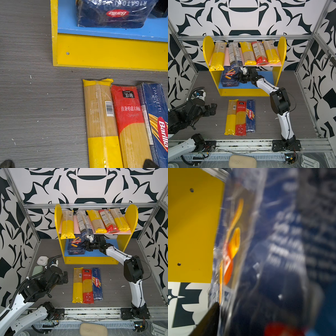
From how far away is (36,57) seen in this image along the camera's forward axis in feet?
1.303

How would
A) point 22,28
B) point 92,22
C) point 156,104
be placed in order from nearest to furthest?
point 92,22 → point 156,104 → point 22,28

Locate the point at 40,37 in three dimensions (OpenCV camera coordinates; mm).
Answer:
(-140, -137, 424)

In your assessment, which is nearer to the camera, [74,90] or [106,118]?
[106,118]

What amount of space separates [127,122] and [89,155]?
0.398 feet

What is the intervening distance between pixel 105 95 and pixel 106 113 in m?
0.048

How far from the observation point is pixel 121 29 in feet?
0.981

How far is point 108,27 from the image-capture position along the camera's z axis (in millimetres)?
285

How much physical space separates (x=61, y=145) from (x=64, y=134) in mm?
25

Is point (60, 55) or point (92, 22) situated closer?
point (92, 22)

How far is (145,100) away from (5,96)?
1.250 ft

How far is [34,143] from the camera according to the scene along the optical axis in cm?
31.1

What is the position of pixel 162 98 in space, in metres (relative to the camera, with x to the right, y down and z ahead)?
(0.223, 0.041, 0.394)

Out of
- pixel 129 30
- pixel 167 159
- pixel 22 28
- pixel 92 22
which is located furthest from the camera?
pixel 22 28

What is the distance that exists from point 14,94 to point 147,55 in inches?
17.11

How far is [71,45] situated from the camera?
0.422 m

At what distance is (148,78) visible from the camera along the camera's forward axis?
0.448 meters

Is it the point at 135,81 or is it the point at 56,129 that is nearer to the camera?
the point at 56,129

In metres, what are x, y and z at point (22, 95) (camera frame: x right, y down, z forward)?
(-0.166, 0.029, 0.348)

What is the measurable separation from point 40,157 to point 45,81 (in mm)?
187

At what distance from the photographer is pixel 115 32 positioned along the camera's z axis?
0.294m

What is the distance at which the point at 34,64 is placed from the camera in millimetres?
387

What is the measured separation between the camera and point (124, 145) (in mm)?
327
